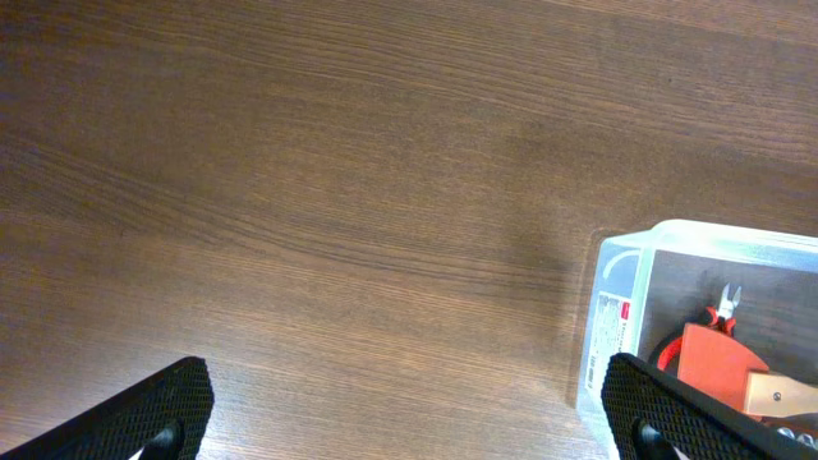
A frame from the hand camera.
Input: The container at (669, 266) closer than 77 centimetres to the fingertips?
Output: yes
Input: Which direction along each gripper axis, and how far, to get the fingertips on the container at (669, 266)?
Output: right by 23.1 centimetres, down by 11.8 centimetres and forward by 24.7 centimetres
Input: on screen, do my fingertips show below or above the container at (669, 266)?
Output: below
